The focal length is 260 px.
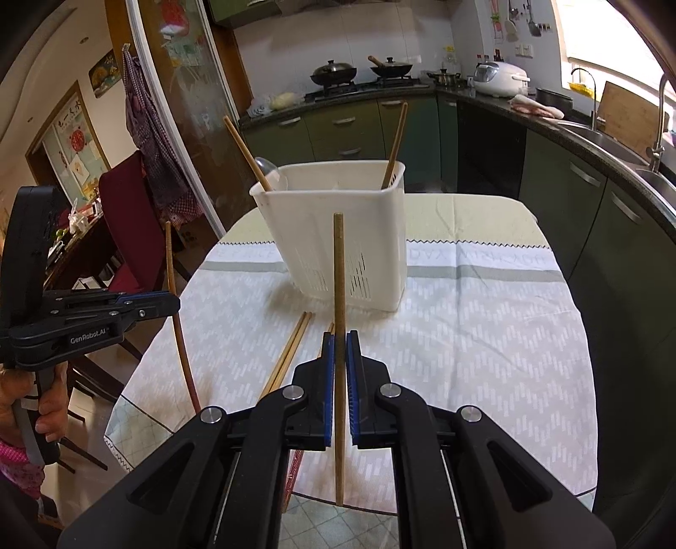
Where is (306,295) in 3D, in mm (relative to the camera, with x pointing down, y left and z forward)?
(21, 39, 343)

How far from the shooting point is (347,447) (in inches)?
7.97

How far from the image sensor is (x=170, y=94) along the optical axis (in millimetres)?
726

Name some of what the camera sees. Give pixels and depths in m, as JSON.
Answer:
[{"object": "red chair", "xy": [127, 220], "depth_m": 0.819}, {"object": "lighter wooden chopstick", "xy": [338, 275], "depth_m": 0.122}]

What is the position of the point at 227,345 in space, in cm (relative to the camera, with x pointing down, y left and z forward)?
(8.7, 14.2, 31.4)

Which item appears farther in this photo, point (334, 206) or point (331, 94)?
point (331, 94)

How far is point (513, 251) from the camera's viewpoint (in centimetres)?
31.8

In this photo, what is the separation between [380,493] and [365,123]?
1.73 m

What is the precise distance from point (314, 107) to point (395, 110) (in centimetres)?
50.6

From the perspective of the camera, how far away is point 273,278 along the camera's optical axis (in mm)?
385

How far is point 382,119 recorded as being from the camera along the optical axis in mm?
1409

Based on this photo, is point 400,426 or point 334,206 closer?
point 400,426

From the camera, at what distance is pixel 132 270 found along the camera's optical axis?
85.9 centimetres

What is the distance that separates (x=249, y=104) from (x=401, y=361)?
2083 millimetres

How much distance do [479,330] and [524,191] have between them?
0.90 metres

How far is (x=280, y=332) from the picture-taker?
0.31 metres

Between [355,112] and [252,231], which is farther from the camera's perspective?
[355,112]

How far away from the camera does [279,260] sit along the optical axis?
1.357ft
